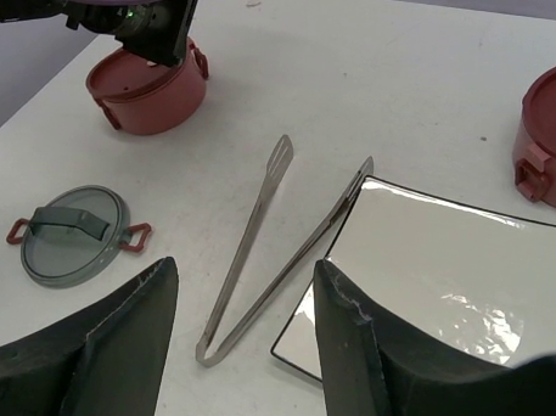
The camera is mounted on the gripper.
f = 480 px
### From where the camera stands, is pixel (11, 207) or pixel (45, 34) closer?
pixel (11, 207)

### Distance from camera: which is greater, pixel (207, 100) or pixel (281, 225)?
pixel (207, 100)

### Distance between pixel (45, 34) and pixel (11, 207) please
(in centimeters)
~37.0cm

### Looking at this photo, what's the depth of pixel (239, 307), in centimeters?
~48.4cm

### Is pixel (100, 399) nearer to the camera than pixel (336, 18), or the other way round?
pixel (100, 399)

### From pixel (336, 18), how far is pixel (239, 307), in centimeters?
~47.4cm

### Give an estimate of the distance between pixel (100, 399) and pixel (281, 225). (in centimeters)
~45.1cm

